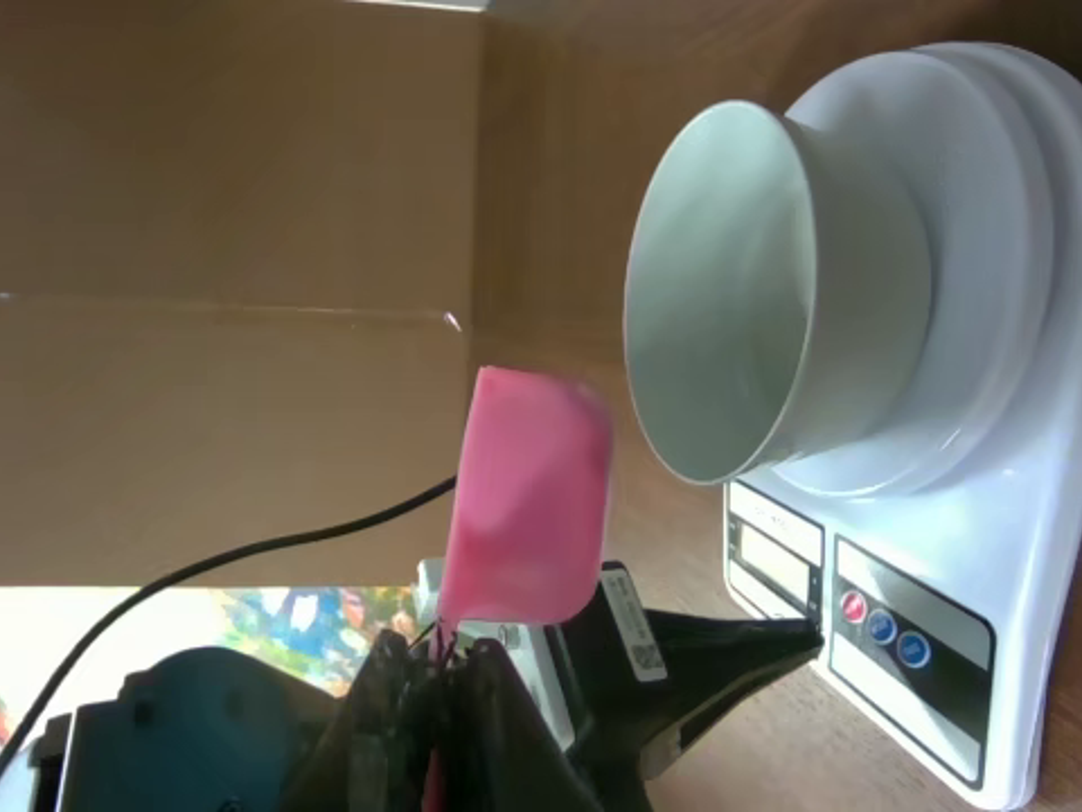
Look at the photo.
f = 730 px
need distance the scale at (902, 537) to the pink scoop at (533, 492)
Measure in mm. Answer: ~185 millimeters
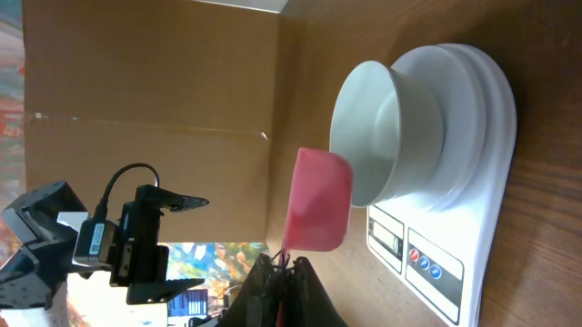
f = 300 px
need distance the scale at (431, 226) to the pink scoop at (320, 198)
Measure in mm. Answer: ~183 millimeters
